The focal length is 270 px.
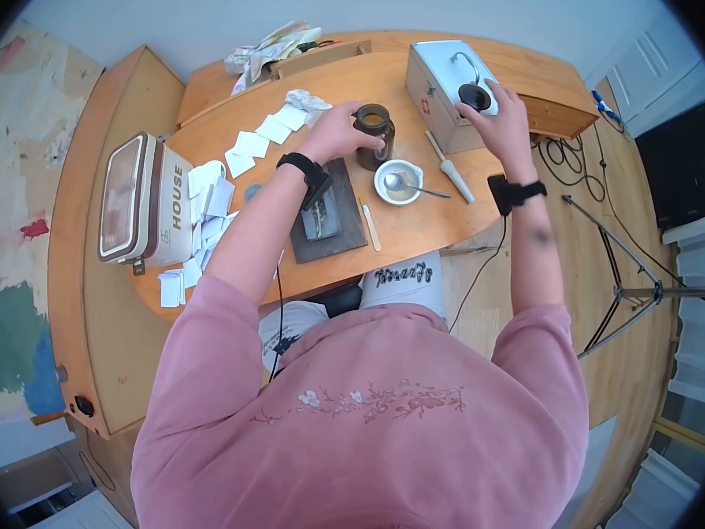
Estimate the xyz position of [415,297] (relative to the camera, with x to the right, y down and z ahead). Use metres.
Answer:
(0.149, 0.077, 0.618)

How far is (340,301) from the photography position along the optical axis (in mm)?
762

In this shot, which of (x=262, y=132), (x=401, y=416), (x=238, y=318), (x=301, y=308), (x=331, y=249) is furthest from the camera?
(x=301, y=308)

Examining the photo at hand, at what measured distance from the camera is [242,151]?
1.922 ft

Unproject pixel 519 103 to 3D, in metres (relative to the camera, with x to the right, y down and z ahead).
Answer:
(0.274, -0.264, 0.320)

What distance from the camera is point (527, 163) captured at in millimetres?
322

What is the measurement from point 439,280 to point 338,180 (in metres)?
0.345

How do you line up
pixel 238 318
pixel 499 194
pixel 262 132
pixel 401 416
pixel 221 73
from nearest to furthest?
1. pixel 401 416
2. pixel 238 318
3. pixel 499 194
4. pixel 262 132
5. pixel 221 73

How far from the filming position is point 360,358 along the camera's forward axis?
0.397 m

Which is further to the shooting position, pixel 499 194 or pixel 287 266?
pixel 287 266

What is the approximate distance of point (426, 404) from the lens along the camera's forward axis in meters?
0.253

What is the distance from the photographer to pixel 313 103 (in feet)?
1.874

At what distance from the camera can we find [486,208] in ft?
1.771

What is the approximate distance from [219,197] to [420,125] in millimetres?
492

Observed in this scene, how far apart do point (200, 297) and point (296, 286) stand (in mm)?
292

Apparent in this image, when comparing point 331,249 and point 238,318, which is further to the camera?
point 331,249

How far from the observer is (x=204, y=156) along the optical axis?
59.8 cm

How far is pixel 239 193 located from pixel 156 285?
13.43 inches

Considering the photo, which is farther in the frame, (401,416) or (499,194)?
(499,194)

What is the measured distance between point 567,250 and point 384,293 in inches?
44.89

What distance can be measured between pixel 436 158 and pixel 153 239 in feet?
2.076

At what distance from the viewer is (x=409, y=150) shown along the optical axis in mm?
568

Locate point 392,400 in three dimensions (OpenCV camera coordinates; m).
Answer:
(0.046, 0.153, 0.276)
